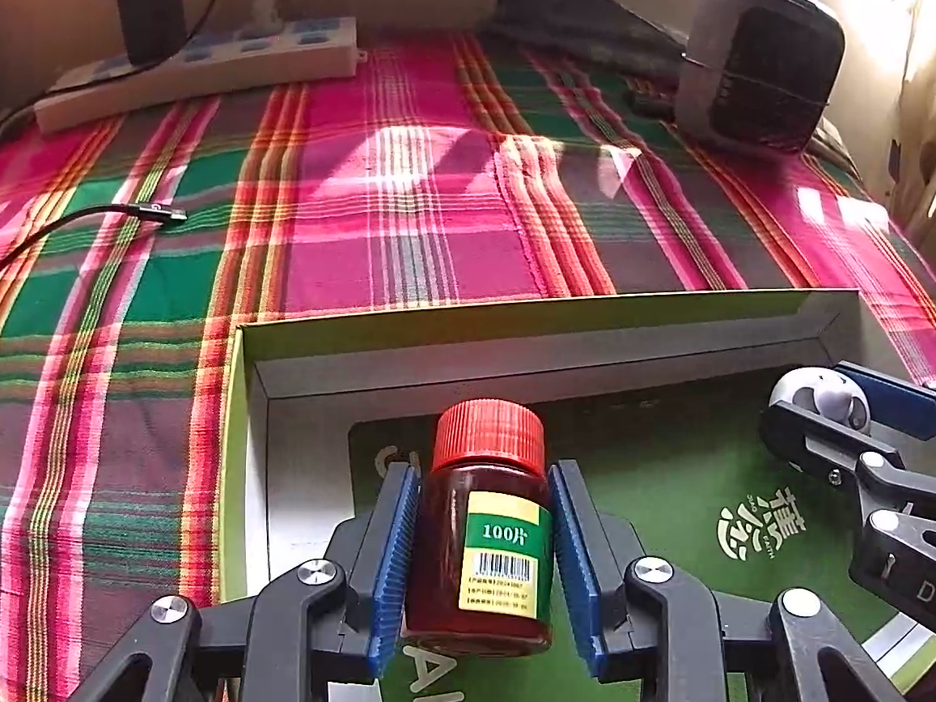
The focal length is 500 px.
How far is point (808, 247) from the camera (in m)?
0.251
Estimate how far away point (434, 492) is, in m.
0.104
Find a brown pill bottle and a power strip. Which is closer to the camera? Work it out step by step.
Brown pill bottle: pixel (480, 552), depth ≈ 9.1 cm
Power strip: pixel (306, 51), depth ≈ 27.4 cm
Comparison: 9.1 < 27.4
Closer to the camera: brown pill bottle
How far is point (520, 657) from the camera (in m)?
0.112
